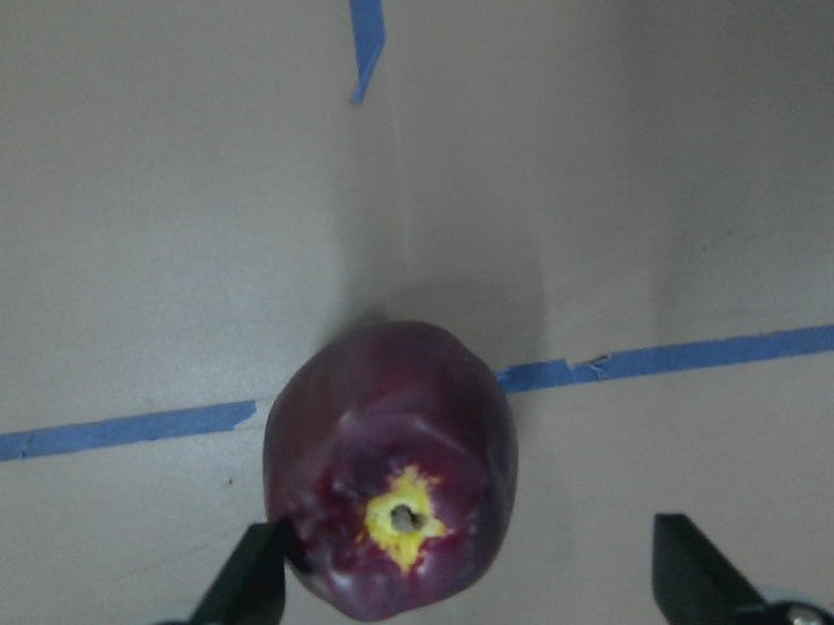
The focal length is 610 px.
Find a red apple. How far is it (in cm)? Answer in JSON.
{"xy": [392, 452], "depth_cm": 14.4}
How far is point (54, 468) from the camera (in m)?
0.214
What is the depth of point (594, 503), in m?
0.223
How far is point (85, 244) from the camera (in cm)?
20.0
